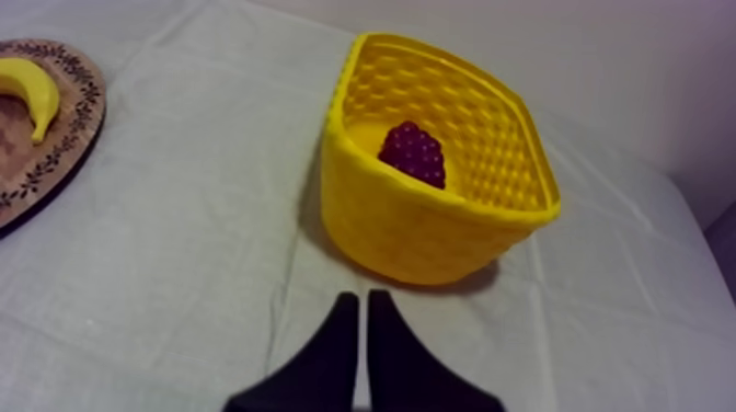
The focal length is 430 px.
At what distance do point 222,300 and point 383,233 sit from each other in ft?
0.373

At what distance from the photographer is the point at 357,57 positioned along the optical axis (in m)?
0.319

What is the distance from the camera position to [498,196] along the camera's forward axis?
1.166ft

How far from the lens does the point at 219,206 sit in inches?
12.16

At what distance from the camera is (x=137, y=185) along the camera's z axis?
11.53 inches

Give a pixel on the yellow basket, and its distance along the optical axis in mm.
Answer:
(417,236), 262 mm

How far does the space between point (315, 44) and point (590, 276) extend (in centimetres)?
43.9

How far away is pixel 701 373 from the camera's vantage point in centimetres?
36.5

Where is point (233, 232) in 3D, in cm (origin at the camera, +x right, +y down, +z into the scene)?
(-10.6, 1.8, 29.8)

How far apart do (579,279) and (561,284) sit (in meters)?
0.031

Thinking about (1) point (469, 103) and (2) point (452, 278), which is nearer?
(2) point (452, 278)

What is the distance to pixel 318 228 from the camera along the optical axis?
32.8cm

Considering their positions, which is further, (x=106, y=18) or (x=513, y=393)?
(x=106, y=18)

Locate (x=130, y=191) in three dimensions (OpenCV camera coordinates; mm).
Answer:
(-191, -13, 287)

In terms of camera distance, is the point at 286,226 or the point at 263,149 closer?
the point at 286,226

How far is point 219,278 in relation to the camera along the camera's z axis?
0.270 m

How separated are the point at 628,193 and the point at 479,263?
1.344 feet

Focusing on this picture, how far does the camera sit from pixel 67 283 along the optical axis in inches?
8.70
